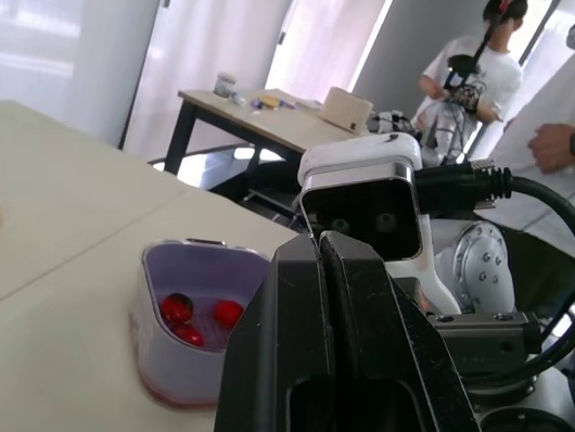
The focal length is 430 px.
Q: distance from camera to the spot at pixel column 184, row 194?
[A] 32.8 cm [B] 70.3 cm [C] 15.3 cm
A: B
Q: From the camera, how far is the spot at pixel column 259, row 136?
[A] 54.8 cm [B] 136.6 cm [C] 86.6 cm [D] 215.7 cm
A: B
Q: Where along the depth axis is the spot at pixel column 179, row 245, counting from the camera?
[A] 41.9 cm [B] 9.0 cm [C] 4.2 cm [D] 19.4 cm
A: A
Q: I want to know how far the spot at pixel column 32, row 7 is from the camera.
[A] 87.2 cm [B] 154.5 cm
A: A
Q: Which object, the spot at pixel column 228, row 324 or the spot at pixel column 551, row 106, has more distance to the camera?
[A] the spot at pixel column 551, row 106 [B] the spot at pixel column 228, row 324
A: A
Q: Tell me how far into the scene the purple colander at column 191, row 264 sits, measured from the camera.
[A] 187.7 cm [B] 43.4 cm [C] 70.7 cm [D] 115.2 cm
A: B
